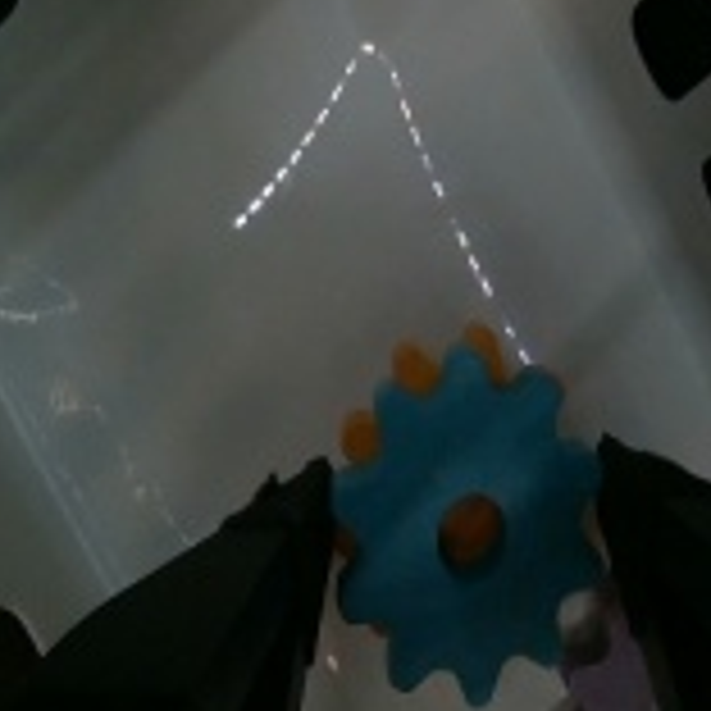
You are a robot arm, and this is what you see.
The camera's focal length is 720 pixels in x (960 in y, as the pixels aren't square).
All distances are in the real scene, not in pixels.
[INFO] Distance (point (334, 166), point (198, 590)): 9 centimeters
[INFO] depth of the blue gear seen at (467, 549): 13 centimeters
